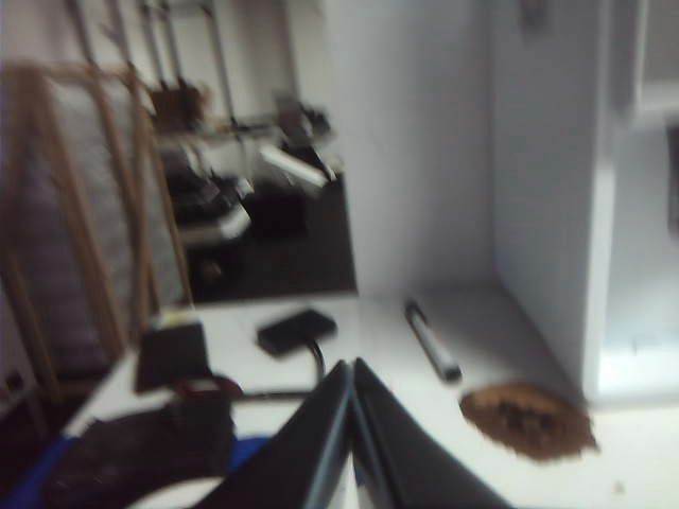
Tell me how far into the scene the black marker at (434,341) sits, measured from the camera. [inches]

19.6 inches, roughly.

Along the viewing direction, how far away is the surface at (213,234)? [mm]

Around 3223 millimetres.

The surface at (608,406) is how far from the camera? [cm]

Approximately 37.6 centimetres.

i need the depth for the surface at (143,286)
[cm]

I'd estimate 223.7 centimetres.

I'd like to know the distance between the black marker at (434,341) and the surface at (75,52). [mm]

3159 millimetres or so.

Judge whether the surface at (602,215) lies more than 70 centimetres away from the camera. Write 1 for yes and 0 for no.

0

